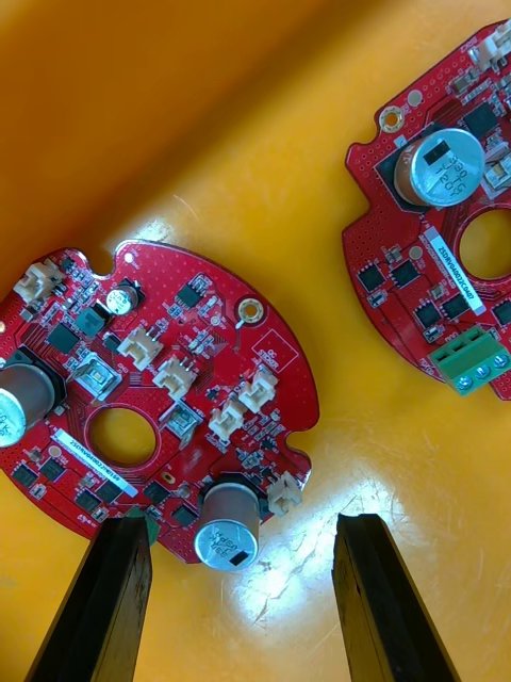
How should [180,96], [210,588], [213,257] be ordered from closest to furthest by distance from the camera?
[180,96], [213,257], [210,588]

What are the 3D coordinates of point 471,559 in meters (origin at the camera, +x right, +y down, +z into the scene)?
(0.075, 0.076, 0.137)

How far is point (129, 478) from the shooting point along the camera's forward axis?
0.118 metres

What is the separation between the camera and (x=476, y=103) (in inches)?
3.96

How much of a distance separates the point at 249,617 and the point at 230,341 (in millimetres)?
98

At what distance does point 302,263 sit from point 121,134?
0.055 meters

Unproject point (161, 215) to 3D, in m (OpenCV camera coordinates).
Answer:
(-0.022, -0.030, 0.111)

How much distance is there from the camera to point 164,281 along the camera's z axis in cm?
10.1

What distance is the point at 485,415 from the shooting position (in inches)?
5.01

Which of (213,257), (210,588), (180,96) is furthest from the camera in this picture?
(210,588)

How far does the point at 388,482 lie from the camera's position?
0.130 metres

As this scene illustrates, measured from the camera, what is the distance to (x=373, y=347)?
121 millimetres

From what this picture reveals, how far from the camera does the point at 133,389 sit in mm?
109

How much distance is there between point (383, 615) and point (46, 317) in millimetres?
98

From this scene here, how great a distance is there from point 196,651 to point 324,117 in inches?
6.70

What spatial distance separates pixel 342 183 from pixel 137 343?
6.8cm

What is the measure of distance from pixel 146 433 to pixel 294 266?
62mm

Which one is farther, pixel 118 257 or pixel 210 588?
pixel 210 588

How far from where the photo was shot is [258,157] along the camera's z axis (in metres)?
0.109

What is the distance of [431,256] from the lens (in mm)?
112

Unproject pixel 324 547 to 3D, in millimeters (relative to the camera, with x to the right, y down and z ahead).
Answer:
(25, 70, 134)

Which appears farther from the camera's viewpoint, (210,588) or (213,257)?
(210,588)

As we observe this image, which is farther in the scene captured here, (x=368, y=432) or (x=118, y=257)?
(x=368, y=432)
